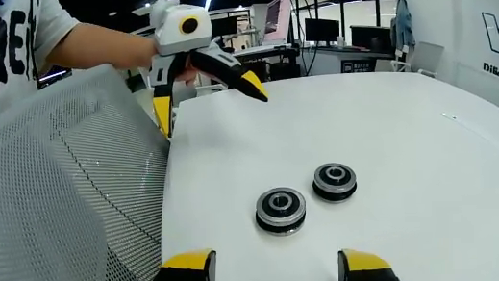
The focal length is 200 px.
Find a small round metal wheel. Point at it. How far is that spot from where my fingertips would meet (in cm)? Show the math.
Where the fingertips would meet: pixel (275, 249), depth ≈ 12.5 cm
Small round metal wheel: pixel (281, 206), depth ≈ 16.5 cm
Forward = object depth − fingertip depth = 16.5 − 12.5 = 4.0 cm
Right of the fingertips ≈ 0.6 cm
Down from the fingertips ≈ -2.1 cm
Straight-line distance = √(forward² + right² + down²) = √(4.0² + 0.6² + (-2.1)²) = 4.6 cm
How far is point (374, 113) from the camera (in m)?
0.368
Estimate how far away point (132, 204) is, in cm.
17.5
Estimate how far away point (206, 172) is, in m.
0.246
